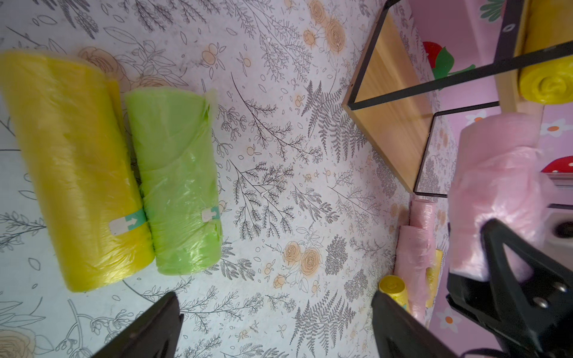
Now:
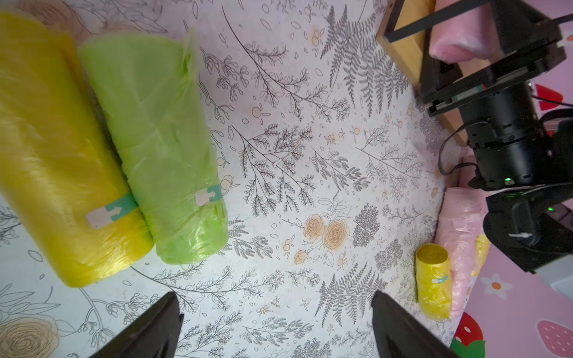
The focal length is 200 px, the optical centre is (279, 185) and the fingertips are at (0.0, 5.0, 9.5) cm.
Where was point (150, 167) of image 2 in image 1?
[168, 186]
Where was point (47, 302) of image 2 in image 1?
[32, 314]
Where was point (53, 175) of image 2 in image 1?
[89, 186]
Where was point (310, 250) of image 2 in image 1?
[288, 275]
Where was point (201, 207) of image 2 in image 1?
[205, 223]
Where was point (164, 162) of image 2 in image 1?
[181, 183]
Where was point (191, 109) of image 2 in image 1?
[207, 145]
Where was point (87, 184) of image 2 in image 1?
[114, 196]
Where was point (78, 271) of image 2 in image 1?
[87, 275]
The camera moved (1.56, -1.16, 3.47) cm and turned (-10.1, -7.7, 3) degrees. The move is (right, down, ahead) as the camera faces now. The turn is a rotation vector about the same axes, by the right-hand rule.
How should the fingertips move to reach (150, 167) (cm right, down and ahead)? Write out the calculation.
Match in image 1: (168, 186)
Lens distortion: small
With the camera's turn undone = (168, 186) rotated by (10.1, 7.7, -3) degrees = (199, 156)
Shift in x = 199 - 150 = 49 px
Pixels from centre = 199 - 279 = -80 px
Depth = (focal length × move right - pixels from centre × move ahead) / shift = (200 × 1.56 - (-80) × 3.47) / 49 = (312 - (-277.6)) / 49 = 589.6 / 49 = 12.0 cm
Right of the camera = (x - centre x) × depth / focal length = (150 - 279) × 12.0 / 200 = -7.7 cm
Down from the camera = (y - centre y) × depth / focal length = (167 - 185) × 12.0 / 200 = -1.1 cm
Offset = (right, down, depth) - fingertips = (-7.7, -1.1, 12.0) - (0.0, 5.0, 9.5) = (-7.7, -6.1, 2.5) cm
Between the fingers? no
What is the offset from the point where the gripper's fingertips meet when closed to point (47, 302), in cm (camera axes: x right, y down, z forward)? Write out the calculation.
Match in image 1: (32, 314)
Lens distortion: small
With the camera's turn undone = (32, 314) rotated by (10.1, 7.7, -3) degrees = (111, 265)
Shift in x = 111 - 47 = 64 px
Pixels from centre = 111 - 279 = -168 px
Depth = (focal length × move right - pixels from centre × move ahead) / shift = (200 × 1.56 - (-168) × 3.47) / 64 = (312 - (-582.96)) / 64 = 894.96 / 64 = 14.0 cm
Right of the camera ≈ -16.3 cm
Down from the camera ≈ 7.7 cm
Offset = (right, down, depth) - fingertips = (-16.3, 7.7, 14.0) - (0.0, 5.0, 9.5) = (-16.3, 2.7, 4.5) cm
Between the fingers? no
